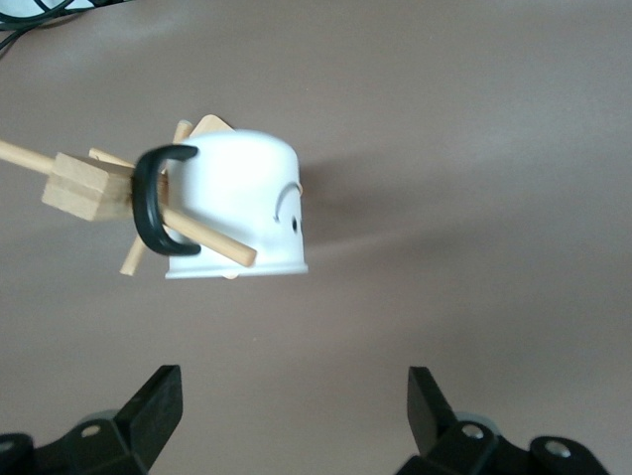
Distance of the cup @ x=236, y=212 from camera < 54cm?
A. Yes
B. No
A.
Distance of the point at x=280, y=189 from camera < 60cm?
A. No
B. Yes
B.
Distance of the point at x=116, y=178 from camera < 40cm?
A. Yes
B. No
A.
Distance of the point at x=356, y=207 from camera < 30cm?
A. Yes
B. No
B.
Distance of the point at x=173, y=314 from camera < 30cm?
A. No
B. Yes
A.
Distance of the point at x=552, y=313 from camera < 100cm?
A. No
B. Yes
B.
